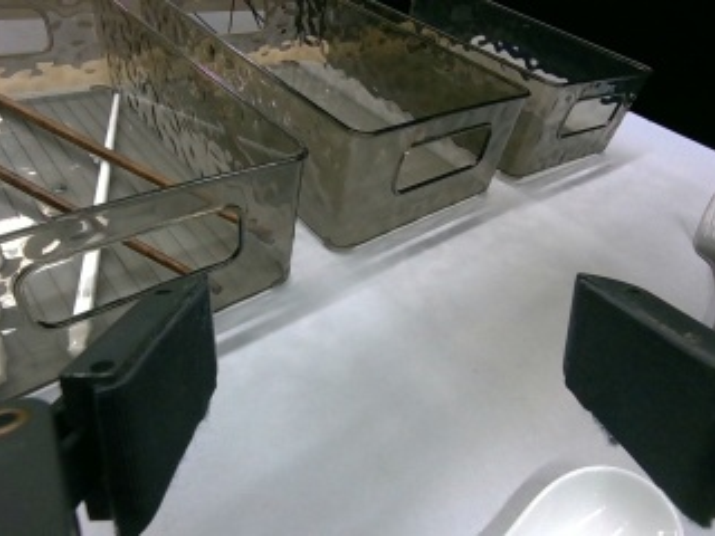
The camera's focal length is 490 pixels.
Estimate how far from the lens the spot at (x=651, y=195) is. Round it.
16 inches from the camera.
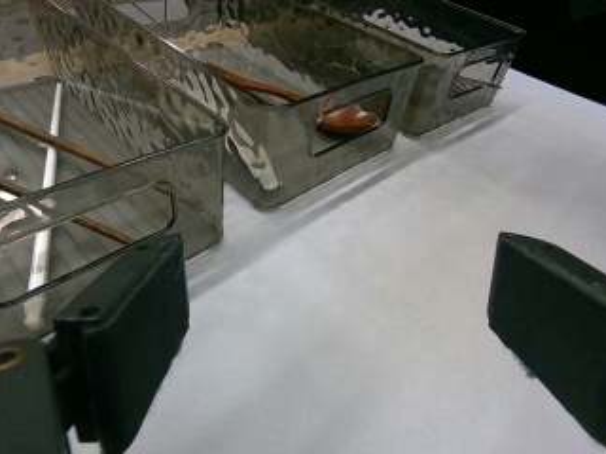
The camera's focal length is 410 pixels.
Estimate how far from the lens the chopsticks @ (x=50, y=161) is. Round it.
11 inches from the camera.
